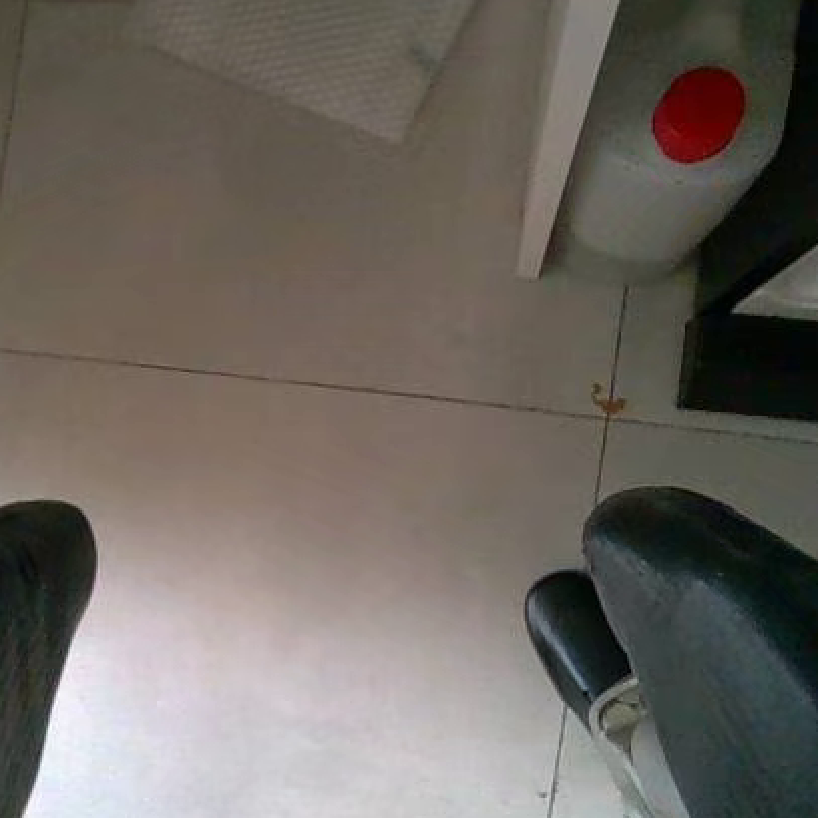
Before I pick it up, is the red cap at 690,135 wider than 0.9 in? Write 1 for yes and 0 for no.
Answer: 1
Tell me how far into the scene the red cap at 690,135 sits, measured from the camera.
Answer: 414 mm.
